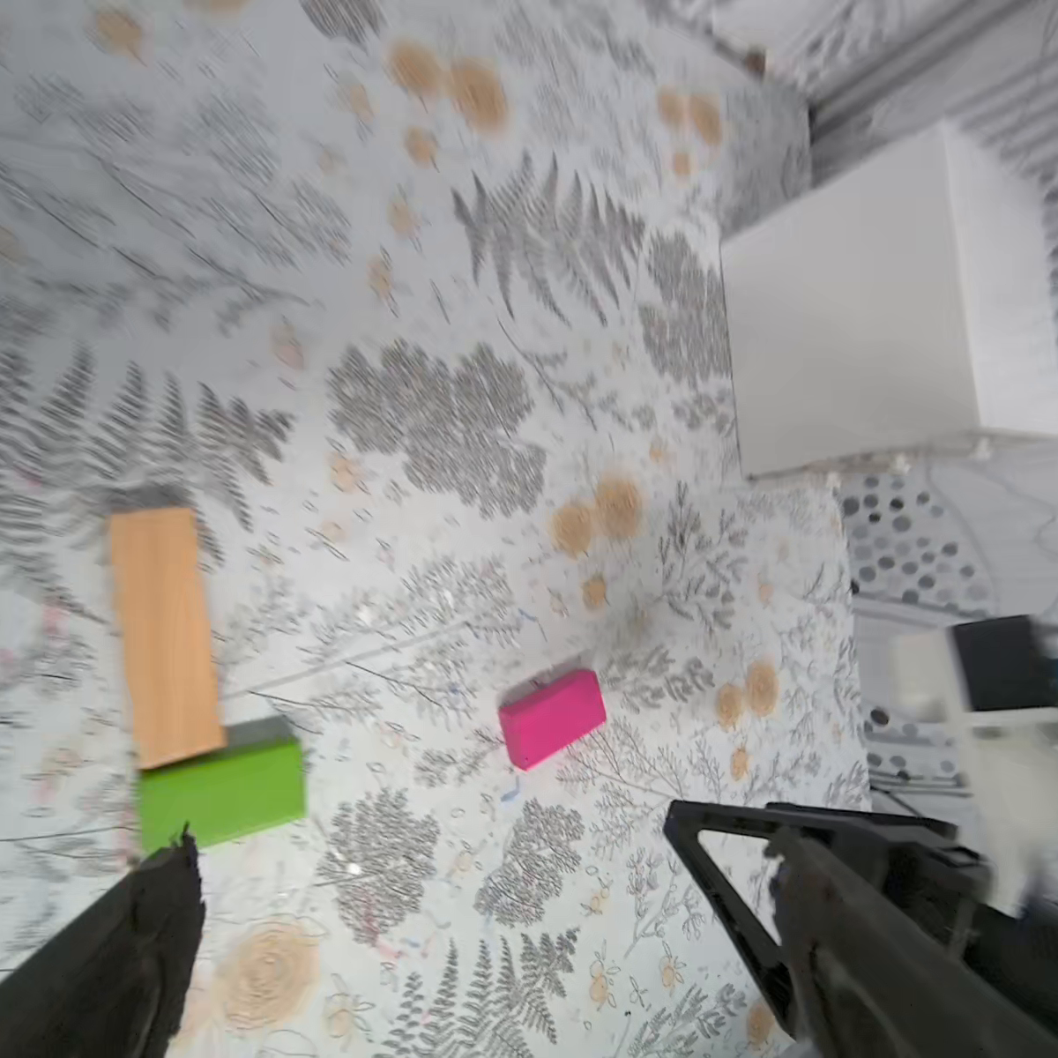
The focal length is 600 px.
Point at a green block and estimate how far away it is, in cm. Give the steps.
Pixel: (220, 793)
Edges: (210, 752), (233, 838)
Apparent span = sqrt((233 - 210)^2 + (838 - 752)^2) = 89 px
Actual span ≈ 3.3 cm
Distance = focal length * actual span / apparent span = 600 * 3.3 / 89 = 22.2 cm
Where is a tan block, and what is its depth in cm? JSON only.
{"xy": [166, 636], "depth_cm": 22.3}
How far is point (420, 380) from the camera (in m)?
0.303
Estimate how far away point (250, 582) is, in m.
0.253
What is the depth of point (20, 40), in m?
0.223
